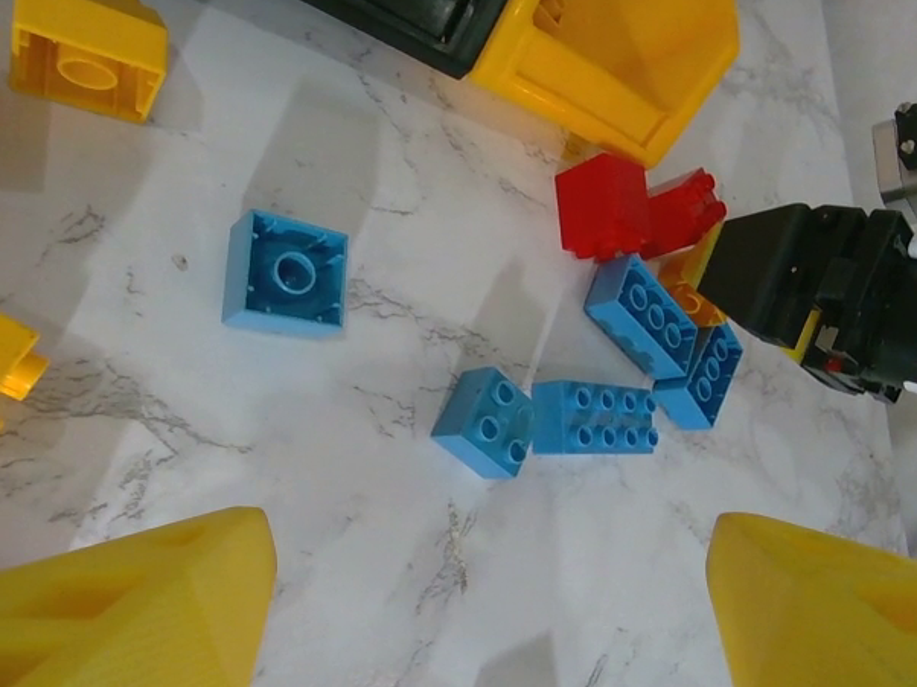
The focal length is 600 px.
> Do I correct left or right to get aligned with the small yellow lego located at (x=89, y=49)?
left
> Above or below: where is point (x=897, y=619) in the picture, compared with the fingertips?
below
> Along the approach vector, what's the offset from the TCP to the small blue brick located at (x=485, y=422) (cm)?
11.2 centimetres
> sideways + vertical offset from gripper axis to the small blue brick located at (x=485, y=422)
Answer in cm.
left: 0.3 centimetres, down: 5.8 centimetres
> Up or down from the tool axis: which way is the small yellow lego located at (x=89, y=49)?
up
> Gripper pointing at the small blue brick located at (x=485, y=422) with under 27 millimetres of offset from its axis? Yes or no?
no
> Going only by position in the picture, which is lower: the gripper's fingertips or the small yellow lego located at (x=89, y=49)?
the gripper's fingertips
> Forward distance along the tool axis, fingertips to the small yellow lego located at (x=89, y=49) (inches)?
3.6 inches
